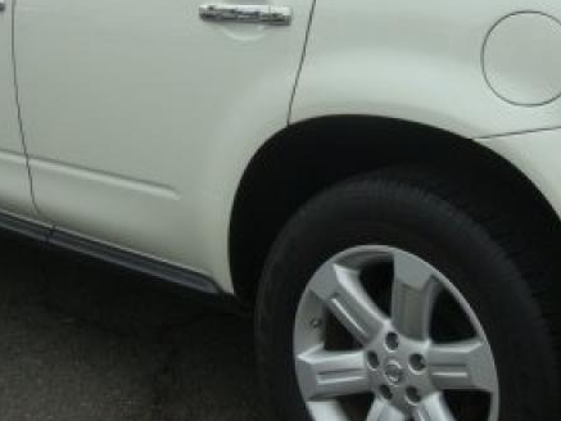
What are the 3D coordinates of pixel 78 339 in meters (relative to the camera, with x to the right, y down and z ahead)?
(-0.63, 0.40, 3.73)

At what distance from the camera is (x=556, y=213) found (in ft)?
6.94

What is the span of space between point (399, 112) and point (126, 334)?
1775 mm

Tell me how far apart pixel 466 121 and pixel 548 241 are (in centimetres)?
28

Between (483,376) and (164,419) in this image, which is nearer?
(483,376)

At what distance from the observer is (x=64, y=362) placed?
3549 millimetres

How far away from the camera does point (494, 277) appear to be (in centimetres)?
217

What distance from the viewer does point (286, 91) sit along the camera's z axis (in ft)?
8.16

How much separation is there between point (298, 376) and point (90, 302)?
1637 millimetres

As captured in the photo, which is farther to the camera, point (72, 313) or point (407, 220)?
point (72, 313)

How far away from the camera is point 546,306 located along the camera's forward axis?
2149 millimetres

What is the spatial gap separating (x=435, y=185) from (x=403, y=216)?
86 mm

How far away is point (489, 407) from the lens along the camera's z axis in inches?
92.1

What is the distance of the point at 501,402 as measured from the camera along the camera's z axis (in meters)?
2.22

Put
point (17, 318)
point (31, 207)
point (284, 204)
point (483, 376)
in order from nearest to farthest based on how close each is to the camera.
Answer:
point (483, 376)
point (284, 204)
point (31, 207)
point (17, 318)

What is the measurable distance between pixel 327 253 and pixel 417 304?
0.75 feet

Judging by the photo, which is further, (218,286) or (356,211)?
(218,286)

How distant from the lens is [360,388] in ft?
8.17

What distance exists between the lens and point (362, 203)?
2.36 m

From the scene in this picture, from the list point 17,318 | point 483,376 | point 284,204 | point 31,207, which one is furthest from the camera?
point 17,318

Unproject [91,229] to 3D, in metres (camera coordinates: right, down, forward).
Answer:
(-0.49, 0.05, 3.10)

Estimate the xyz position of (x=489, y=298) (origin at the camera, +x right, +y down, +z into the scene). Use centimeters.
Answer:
(38, 16, 218)

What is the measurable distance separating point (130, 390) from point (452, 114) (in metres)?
1.55
